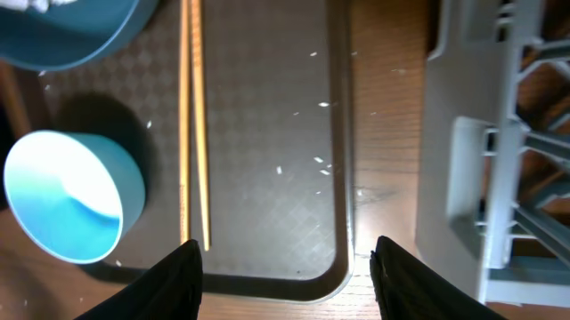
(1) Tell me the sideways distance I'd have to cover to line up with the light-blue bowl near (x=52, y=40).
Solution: Left: 19.6 cm
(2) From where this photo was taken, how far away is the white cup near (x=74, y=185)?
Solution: 29.2 cm
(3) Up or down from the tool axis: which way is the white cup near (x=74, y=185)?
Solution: Down
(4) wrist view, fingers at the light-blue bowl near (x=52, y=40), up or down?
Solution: Up
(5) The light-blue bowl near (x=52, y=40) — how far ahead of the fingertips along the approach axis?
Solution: 18.8 cm
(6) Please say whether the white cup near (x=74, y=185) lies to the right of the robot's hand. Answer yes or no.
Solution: No
